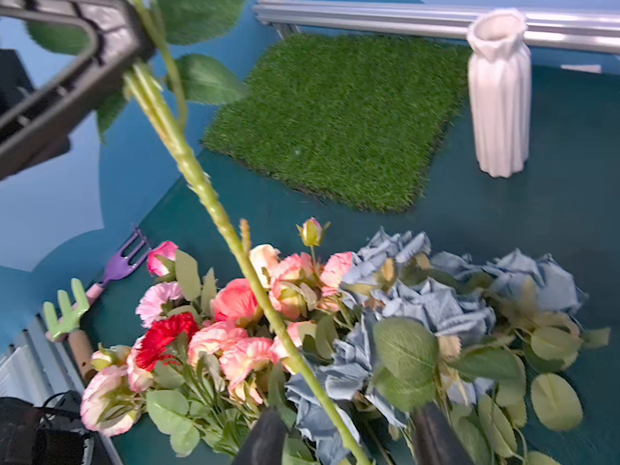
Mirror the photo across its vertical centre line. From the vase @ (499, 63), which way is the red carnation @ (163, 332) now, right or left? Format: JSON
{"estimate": "right"}

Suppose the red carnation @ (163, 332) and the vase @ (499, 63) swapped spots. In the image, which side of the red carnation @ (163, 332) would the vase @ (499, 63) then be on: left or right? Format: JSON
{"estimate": "left"}

